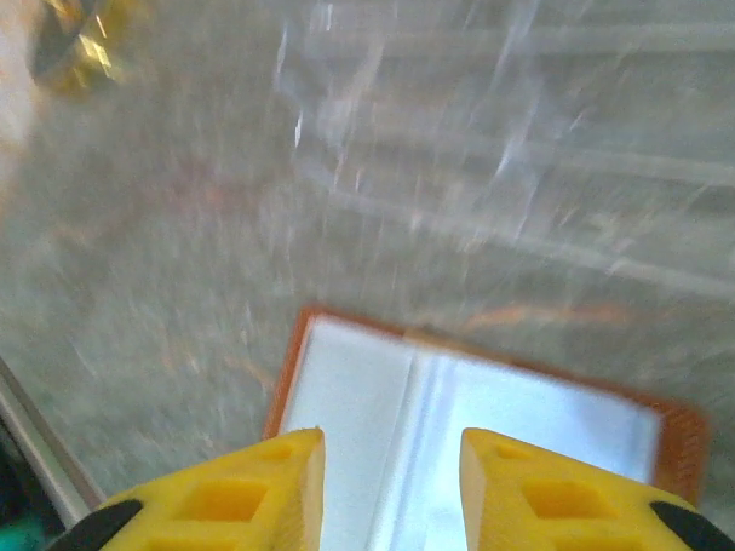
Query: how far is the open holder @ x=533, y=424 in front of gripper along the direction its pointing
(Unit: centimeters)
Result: About 4.7 centimeters.
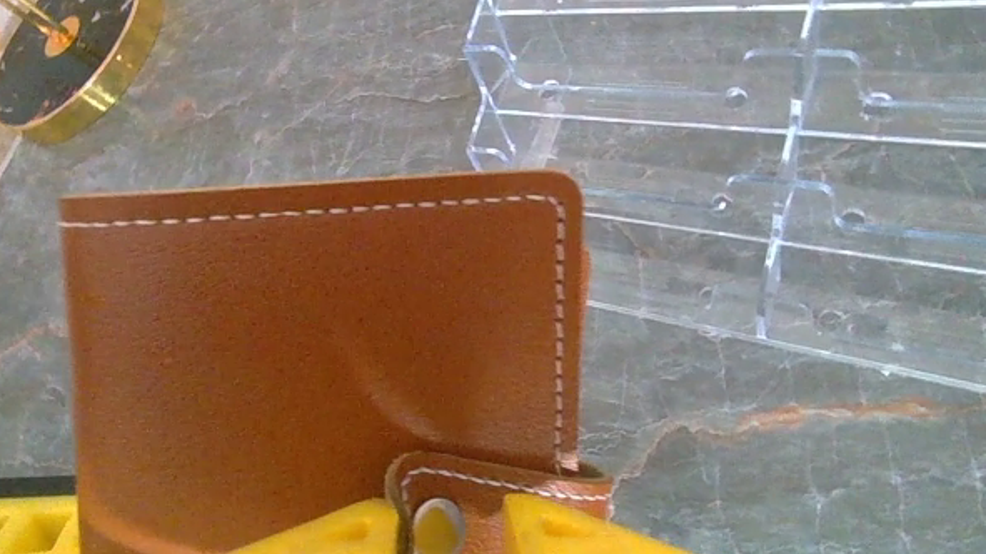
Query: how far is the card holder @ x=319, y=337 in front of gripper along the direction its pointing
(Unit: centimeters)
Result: About 0.8 centimeters.
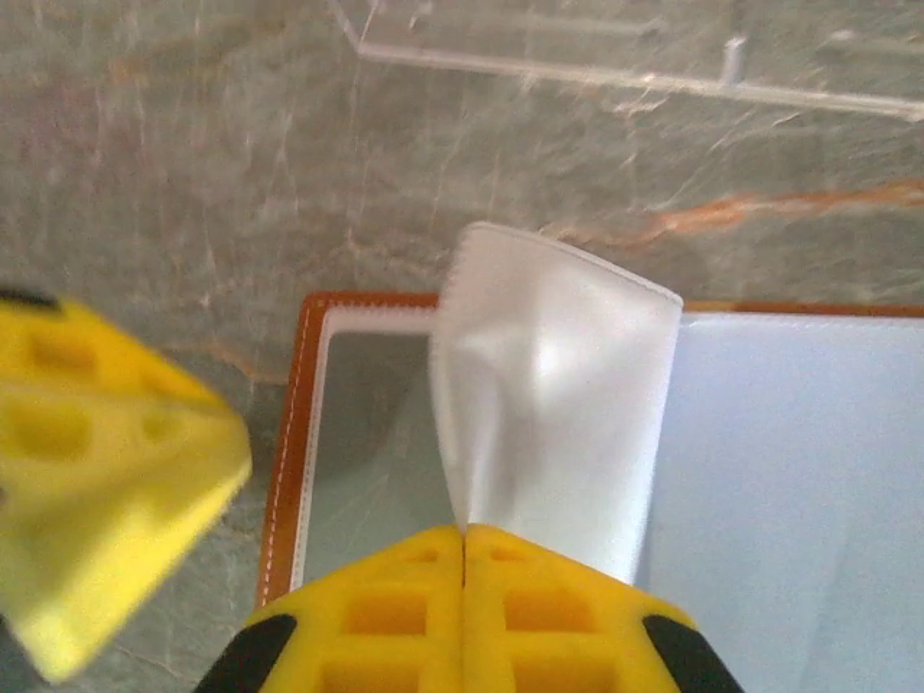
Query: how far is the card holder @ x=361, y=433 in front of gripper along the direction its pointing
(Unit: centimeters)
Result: About 4.5 centimeters.
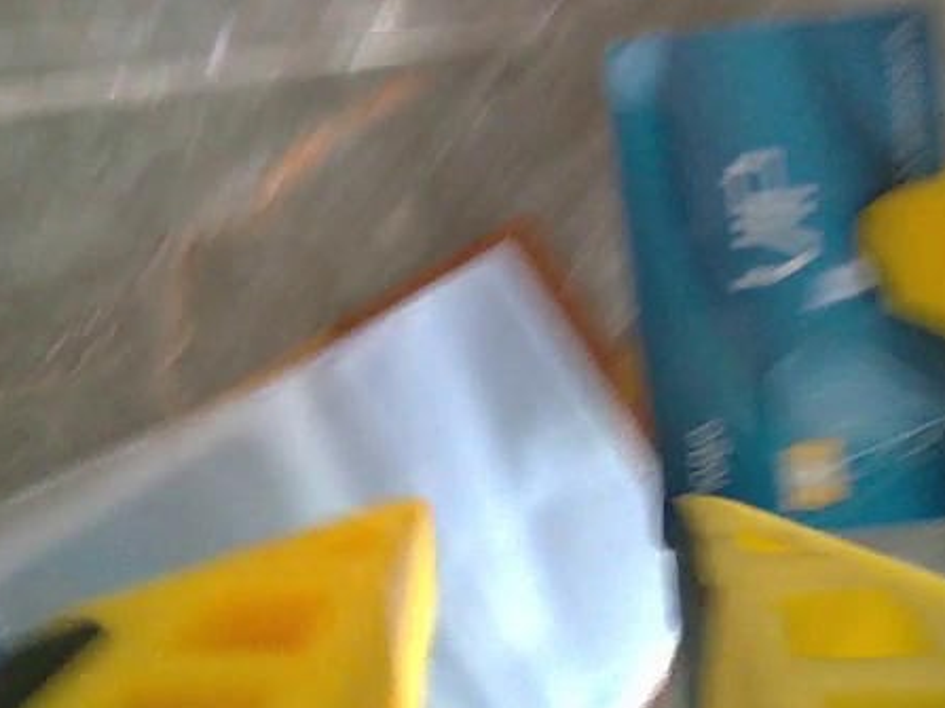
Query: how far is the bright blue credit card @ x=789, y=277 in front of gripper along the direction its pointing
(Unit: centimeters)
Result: About 5.3 centimeters.
